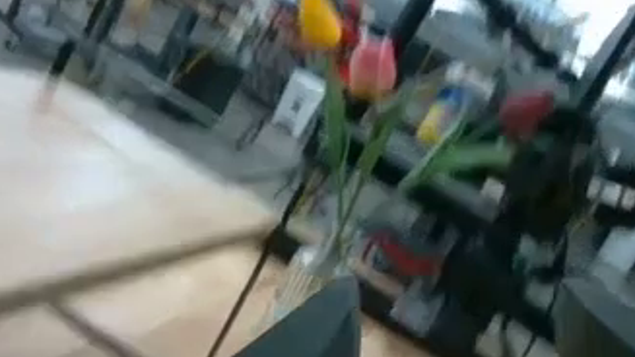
Estimate the camera's range to the spot at column 527, row 317. Answer in centimeters. Just the number. 73.4
At what distance from the camera does the spot at column 531, row 276 appear in centimeters? Just the number. 71.7
Is the spot at column 581, row 144 located more distant from the camera compared to the spot at column 546, row 253? True or false? false
Tell me whether the spot at column 195, row 241 is closer to the camera than the spot at column 348, row 321. True or false? false
